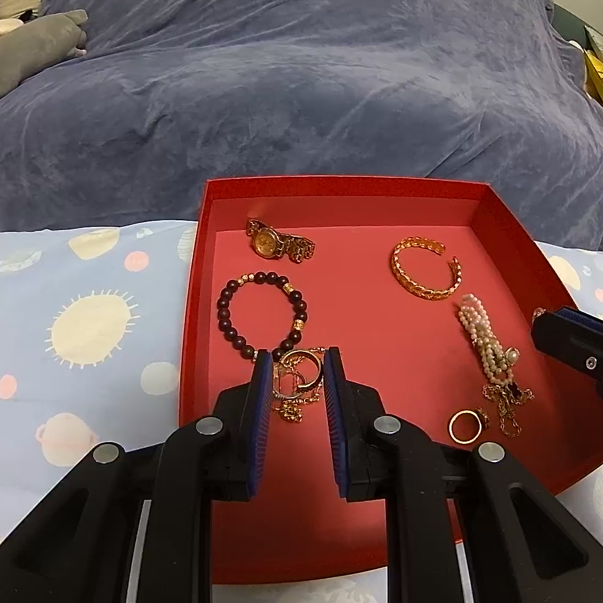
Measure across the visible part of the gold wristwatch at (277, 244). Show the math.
True size ≈ 5.2 cm
Edge pixels: (247, 233), (311, 258)
Size in pixels = √((311 − 247)² + (258 − 233)²) = 69 px
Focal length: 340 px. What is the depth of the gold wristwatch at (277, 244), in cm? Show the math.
Distance = focal length × true size / size in pixels = 340 × 5.2 / 69 = 25.6 cm
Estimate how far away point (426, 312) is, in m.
0.227
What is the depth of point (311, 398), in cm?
18.0
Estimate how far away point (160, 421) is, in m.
0.162
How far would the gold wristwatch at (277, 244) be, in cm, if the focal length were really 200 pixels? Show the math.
Distance = focal length × true size / size in pixels = 200 × 5.2 / 69 = 15.1 cm
